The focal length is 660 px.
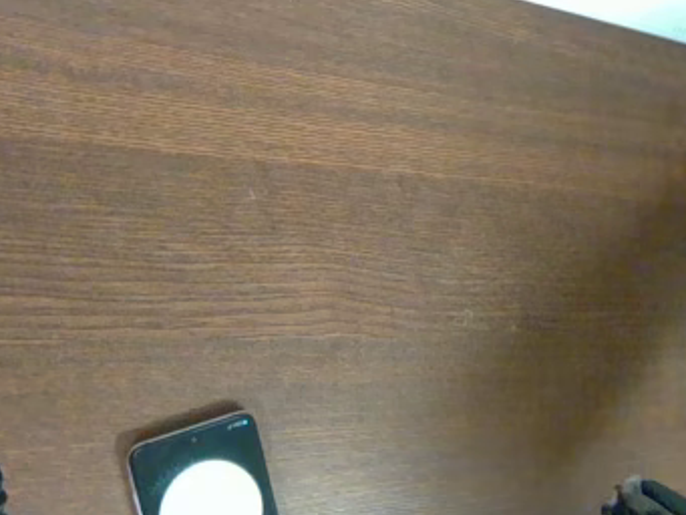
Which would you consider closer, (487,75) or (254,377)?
(254,377)

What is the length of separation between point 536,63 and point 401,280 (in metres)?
0.212

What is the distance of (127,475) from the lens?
0.330 m

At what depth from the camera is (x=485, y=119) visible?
47.5 centimetres

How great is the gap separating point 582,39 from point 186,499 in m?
0.452

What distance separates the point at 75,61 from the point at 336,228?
6.90 inches

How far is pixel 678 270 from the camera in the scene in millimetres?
550

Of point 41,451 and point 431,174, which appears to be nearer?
point 41,451

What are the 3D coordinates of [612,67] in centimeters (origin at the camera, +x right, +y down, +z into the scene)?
(21.9, -15.5, 54.5)

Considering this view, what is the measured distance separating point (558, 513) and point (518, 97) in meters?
0.301

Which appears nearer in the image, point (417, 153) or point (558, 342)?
point (417, 153)

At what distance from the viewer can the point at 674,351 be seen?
535mm

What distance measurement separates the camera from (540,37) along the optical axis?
51.1cm

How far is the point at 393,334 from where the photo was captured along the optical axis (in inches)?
16.34

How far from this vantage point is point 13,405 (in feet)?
1.020

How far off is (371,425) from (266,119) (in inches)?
7.73

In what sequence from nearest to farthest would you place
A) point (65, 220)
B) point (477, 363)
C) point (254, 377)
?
point (65, 220)
point (254, 377)
point (477, 363)

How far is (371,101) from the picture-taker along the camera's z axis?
0.432 metres

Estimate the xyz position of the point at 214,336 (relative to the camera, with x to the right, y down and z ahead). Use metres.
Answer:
(-0.072, 0.045, 0.362)

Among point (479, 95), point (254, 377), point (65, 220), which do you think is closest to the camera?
point (65, 220)

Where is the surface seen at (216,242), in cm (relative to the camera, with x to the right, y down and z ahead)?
(-7.2, -0.8, 37.1)

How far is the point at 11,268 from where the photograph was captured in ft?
1.049

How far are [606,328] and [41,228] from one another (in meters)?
0.401
